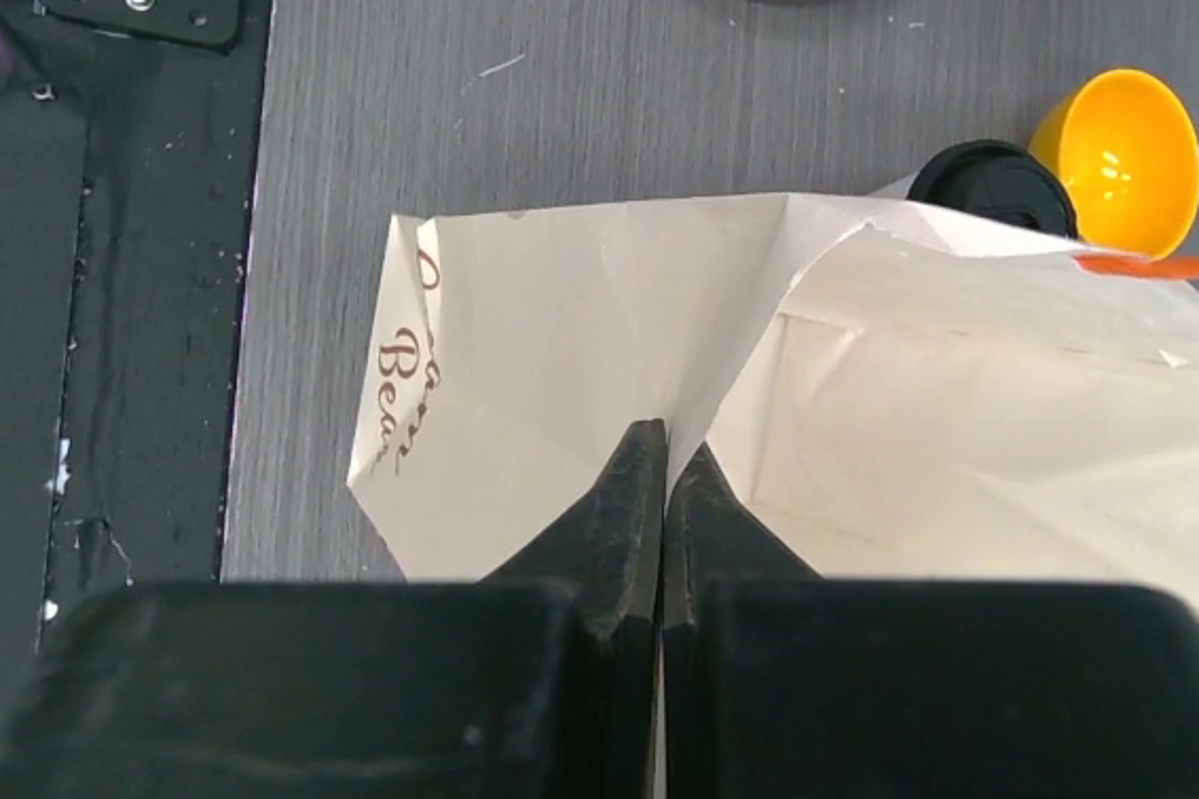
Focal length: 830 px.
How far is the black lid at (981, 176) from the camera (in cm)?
36.5
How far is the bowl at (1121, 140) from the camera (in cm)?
48.7
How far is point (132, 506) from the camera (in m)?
0.34
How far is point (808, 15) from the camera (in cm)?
45.2
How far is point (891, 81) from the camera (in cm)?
47.2
